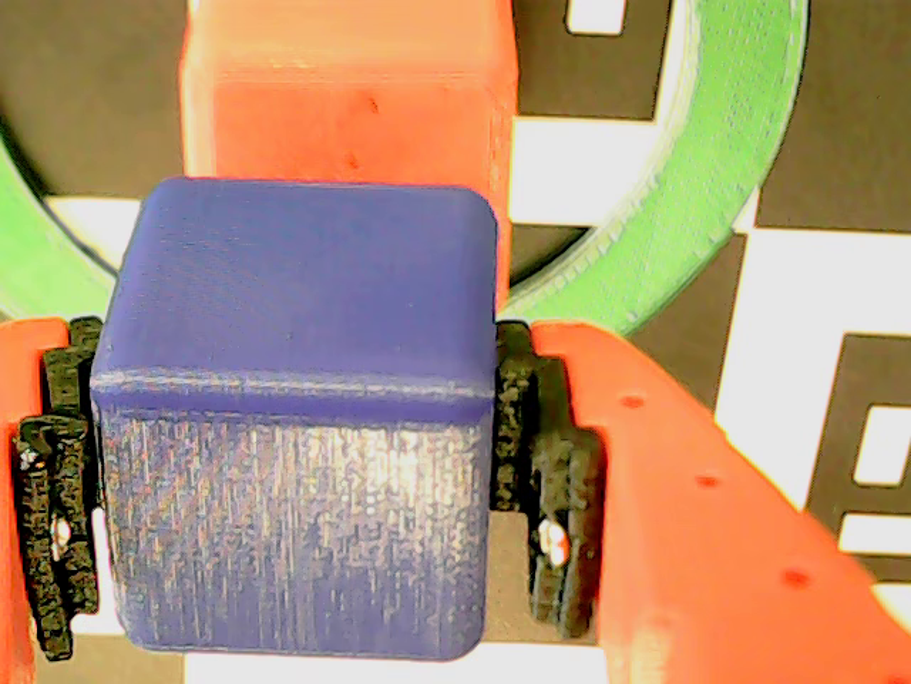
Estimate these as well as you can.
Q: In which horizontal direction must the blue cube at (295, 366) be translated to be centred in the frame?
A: Right.
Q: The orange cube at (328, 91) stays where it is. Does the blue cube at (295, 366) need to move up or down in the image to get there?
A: Up.
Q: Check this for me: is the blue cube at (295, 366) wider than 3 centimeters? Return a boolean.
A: True
